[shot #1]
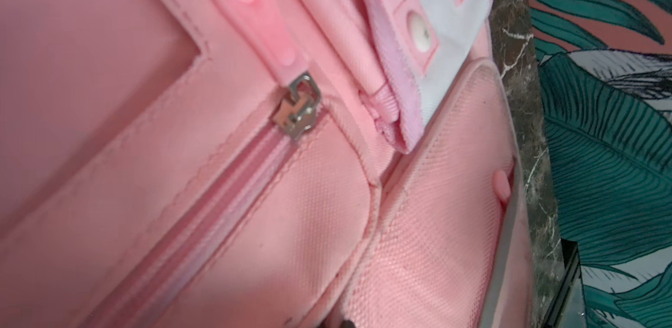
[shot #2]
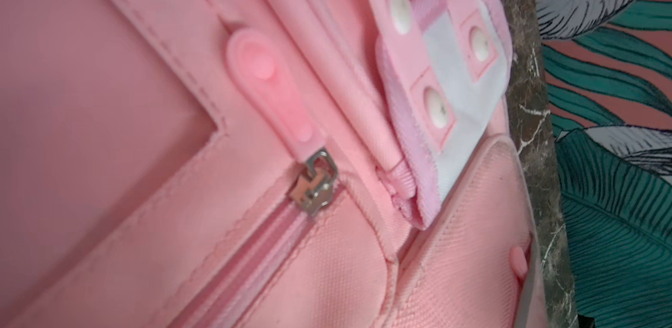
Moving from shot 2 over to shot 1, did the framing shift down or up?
down
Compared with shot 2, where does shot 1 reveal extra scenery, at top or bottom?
bottom
